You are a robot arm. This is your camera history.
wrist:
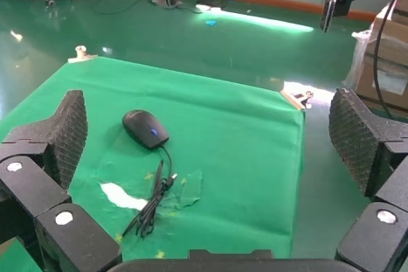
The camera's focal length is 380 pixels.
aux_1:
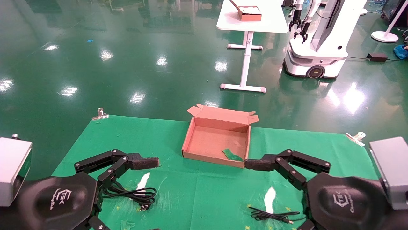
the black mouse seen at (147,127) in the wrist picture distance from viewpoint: 70.9 cm
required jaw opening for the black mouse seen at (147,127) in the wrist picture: 5.8 cm
